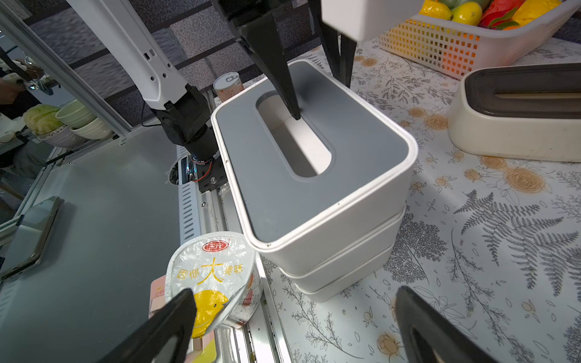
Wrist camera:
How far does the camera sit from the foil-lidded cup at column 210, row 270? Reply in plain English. From where the picture was taken, the foil-lidded cup at column 210, row 270 is about 21.0 centimeters away.
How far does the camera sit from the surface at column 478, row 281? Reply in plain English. From where the picture was taken, the surface at column 478, row 281 is about 23.0 centimeters away.
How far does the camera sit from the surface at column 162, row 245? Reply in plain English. From where the picture was taken, the surface at column 162, row 245 is about 36.7 centimeters away.
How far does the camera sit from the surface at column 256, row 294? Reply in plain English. From where the picture was taken, the surface at column 256, row 294 is about 24.9 centimeters away.
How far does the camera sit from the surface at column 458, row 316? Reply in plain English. From where the picture was taken, the surface at column 458, row 316 is about 21.8 centimeters away.
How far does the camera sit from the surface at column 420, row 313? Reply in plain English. From where the picture was taken, the surface at column 420, row 313 is about 7.2 centimeters away.
